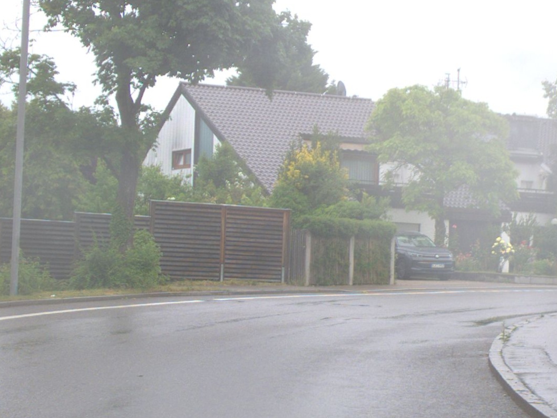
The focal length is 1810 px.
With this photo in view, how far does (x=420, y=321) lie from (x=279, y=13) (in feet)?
45.3

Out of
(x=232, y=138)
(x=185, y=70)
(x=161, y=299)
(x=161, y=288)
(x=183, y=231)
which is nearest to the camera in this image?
(x=161, y=299)

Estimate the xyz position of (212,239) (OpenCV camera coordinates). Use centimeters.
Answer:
(-176, 79, 4807)

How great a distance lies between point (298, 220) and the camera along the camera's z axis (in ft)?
163

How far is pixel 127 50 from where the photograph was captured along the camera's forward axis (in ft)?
134

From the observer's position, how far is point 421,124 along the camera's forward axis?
224ft

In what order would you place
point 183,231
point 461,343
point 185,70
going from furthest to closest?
point 183,231 → point 185,70 → point 461,343

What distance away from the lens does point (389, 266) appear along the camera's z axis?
5423 cm

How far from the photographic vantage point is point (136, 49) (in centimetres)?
4056

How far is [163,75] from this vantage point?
4241 cm

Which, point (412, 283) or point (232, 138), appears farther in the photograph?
point (232, 138)

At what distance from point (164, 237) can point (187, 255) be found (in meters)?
2.16

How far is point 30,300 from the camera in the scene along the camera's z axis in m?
33.3

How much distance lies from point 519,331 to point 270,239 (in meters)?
25.7

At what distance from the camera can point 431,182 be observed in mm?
68839

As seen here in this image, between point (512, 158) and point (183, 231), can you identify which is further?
point (512, 158)

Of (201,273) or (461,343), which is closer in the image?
(461,343)

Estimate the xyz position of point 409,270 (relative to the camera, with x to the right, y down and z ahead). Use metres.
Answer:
(4.02, 1.87, 55.20)

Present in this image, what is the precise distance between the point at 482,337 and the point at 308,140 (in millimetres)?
34075

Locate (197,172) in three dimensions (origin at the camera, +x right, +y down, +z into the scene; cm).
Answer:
(-312, -141, 6954)

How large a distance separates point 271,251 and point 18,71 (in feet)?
34.4

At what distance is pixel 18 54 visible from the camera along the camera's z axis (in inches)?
1621

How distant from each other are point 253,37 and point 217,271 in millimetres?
9696
